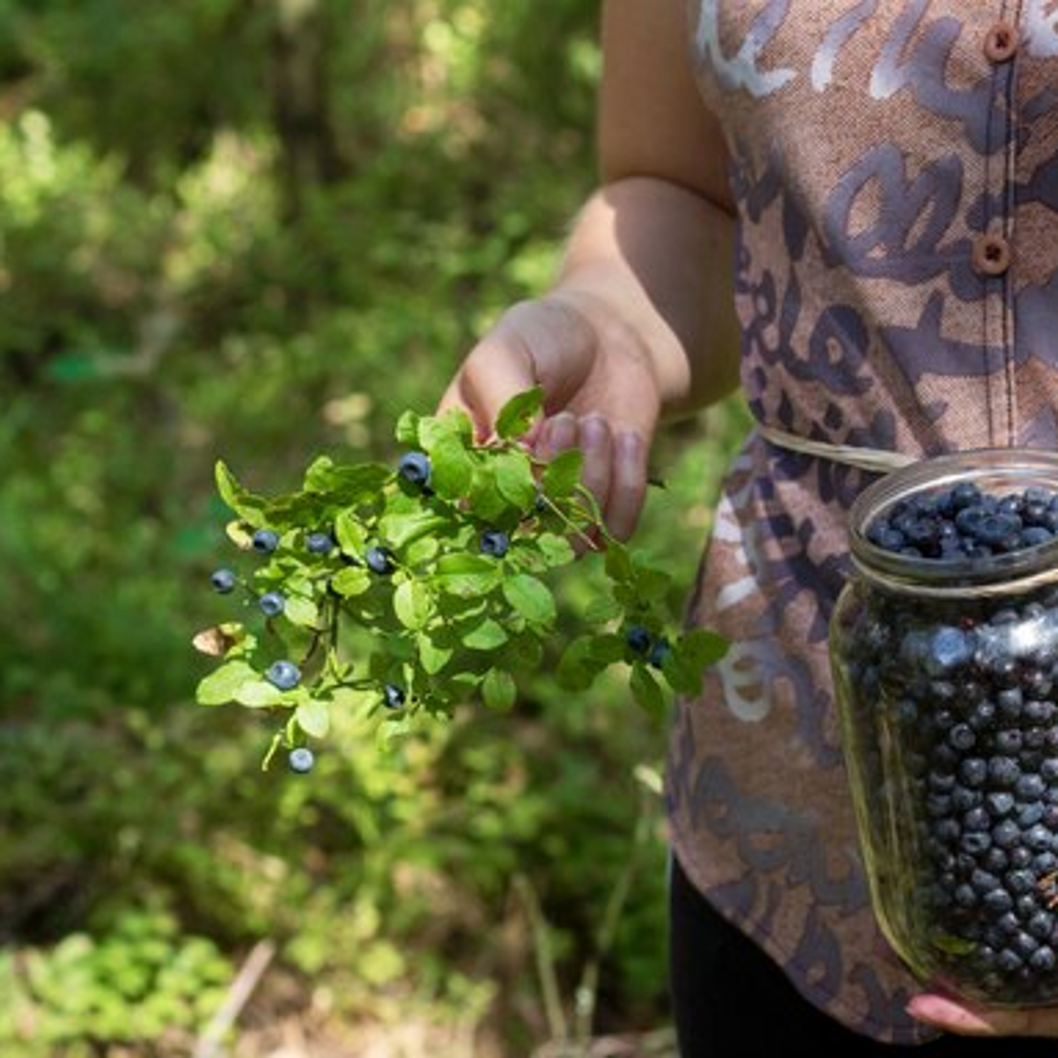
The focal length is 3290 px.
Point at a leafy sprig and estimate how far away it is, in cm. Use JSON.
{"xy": [435, 589], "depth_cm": 112.3}
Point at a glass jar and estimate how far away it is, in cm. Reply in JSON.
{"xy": [1001, 725], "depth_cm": 107.6}
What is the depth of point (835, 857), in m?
1.26
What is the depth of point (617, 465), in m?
1.27
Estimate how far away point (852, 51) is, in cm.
119.5
